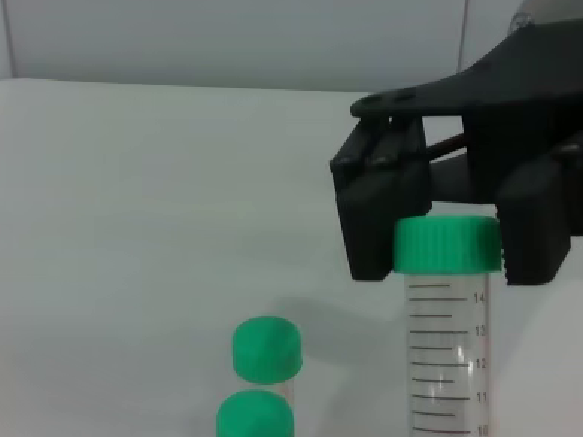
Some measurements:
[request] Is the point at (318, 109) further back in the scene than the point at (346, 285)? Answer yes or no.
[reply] yes
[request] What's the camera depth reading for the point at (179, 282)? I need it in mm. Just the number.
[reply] 505
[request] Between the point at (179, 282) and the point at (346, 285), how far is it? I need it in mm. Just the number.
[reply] 93
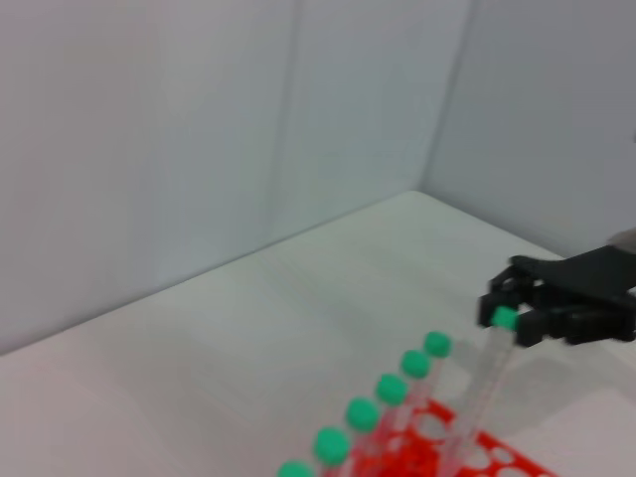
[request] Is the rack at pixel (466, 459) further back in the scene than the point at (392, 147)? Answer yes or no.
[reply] no
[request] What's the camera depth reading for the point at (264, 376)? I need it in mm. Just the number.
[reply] 560
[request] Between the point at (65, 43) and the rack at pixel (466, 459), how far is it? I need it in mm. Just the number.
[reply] 422
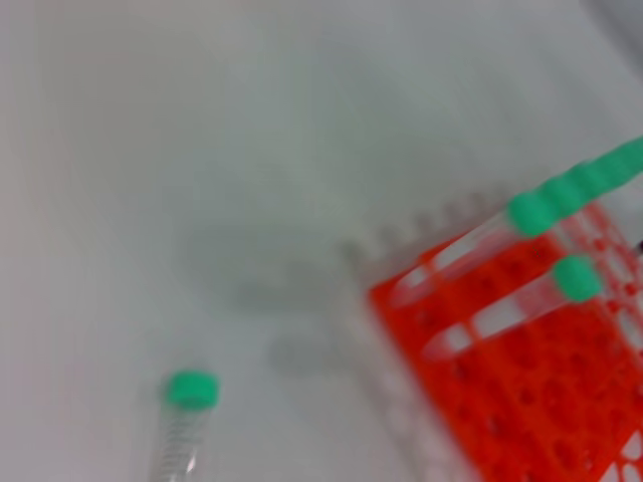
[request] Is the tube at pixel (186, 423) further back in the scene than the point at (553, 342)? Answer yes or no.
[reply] no
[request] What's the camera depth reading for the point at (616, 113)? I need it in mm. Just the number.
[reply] 698
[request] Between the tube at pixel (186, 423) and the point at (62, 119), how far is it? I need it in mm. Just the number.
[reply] 160
